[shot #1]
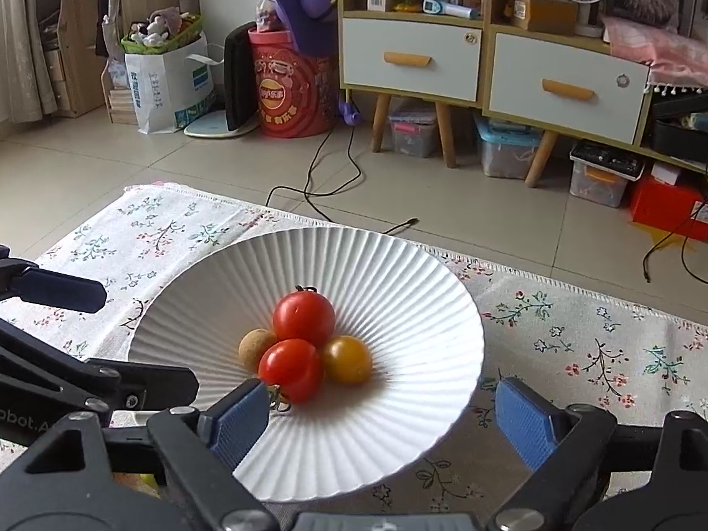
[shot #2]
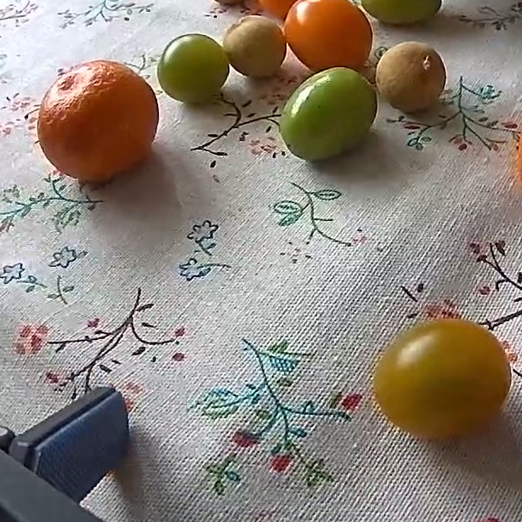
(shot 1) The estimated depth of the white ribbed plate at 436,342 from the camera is 26.4 cm.
